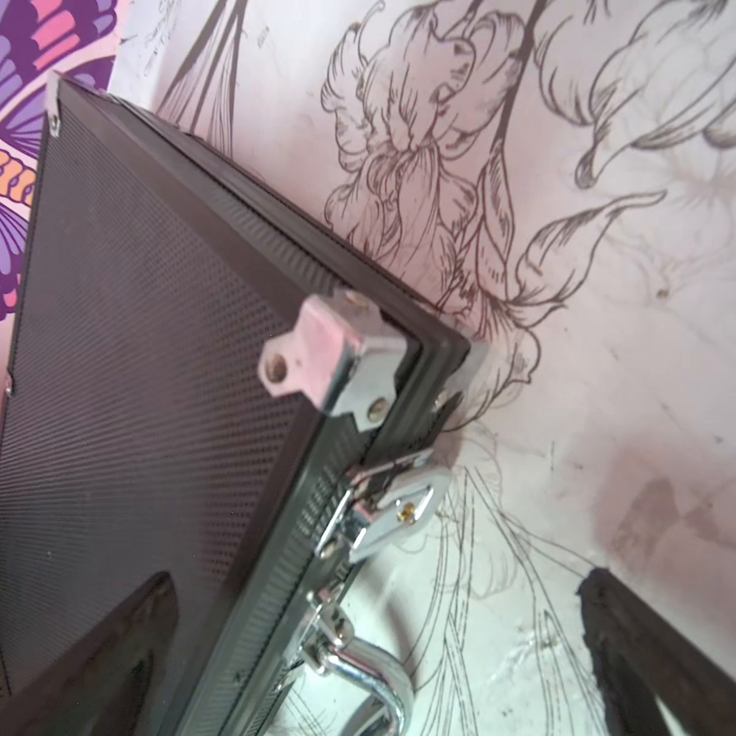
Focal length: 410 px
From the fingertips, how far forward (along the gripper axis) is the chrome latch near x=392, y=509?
0.019 m
